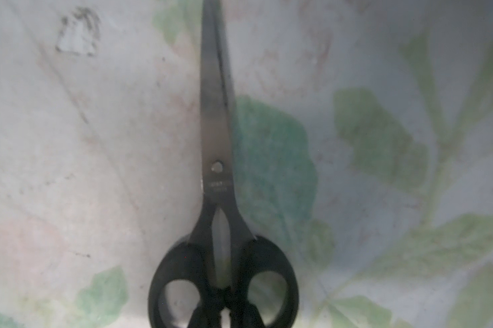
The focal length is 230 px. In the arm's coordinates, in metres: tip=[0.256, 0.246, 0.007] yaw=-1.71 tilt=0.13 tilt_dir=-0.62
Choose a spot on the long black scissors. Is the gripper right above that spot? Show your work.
Long black scissors: pixel (257, 256)
Spot straight below the gripper: (219, 312)
Offset right in the picture ≈ 0.013 m
Offset up in the picture ≈ 0.032 m
Picture right, in the arm's axes = (cos(yaw), sin(yaw)) = (cos(-1.71), sin(-1.71)) = (-0.139, -0.990)
Picture up, in the arm's axes = (-sin(yaw), cos(yaw)) = (0.990, -0.139)
Move = offset right × picture right + offset up × picture up = 0.013 × (-0.139, -0.990) + 0.032 × (0.990, -0.139) = (0.030, -0.017) m
New position = tip + move = (0.256, 0.246) + (0.030, -0.017) = (0.286, 0.229) m
Length of the move = √(0.030² + (-0.017)²) = 0.034 m
Lined up (within 0.02 m)? 0.034 ≥ 0.02, so no
